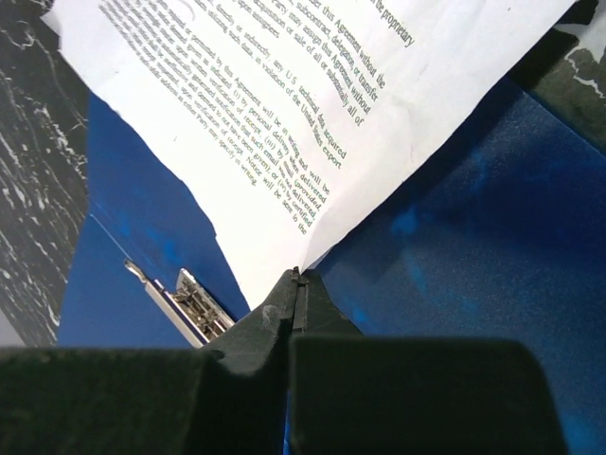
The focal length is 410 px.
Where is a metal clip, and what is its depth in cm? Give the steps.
Position in the image: (201, 321)
Edge pixels: (161, 308), (194, 279)
Apparent size = √((194 - 161)² + (308 - 279)²) = 44 px
Actual size ≈ 2.8 cm
Depth = focal length · actual size / apparent size = 410 · 2.8 / 44 = 26.1 cm
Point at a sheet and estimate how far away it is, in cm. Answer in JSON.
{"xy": [294, 100], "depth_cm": 15.9}
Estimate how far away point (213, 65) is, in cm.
17.6
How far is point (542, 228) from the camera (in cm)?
12.7
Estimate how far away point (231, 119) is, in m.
0.181
